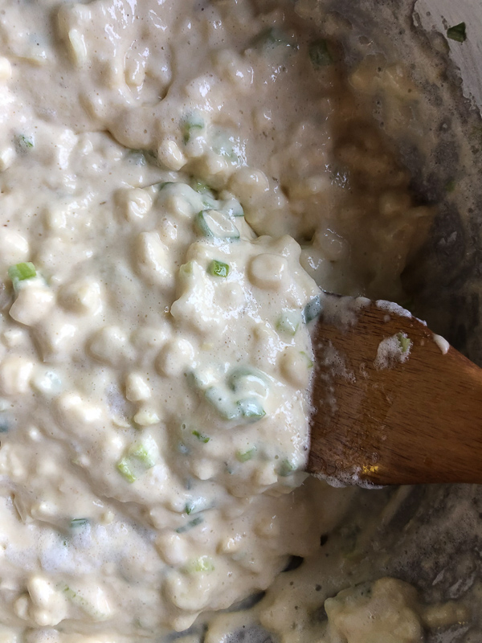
Input: How far away from the viewer does point (122, 190) sit? Roughly is fine. Don't use digits.
Output: eleven inches
Input: What distance separates the chopped green onion near (216, 225) from the camera? Roughly is fine. Don't use digits.
Output: eleven inches
Input: distance from camera to the green herb fleck near (270, 40)? Roughly is fine. Don't use digits.
Output: eleven inches
Input: How far away from the viewer does point (420, 389) sit? Roughly is fine. Don't use digits.
Output: eleven inches
Input: So how far is point (58, 108) from the green herb fleck near (270, 40)? Roughly is fine. Don't use digits.
Output: three inches
Input: If I'm looking through this camera, how far away is point (390, 362)? Roughly is fine. Don't use digits.
Output: eleven inches
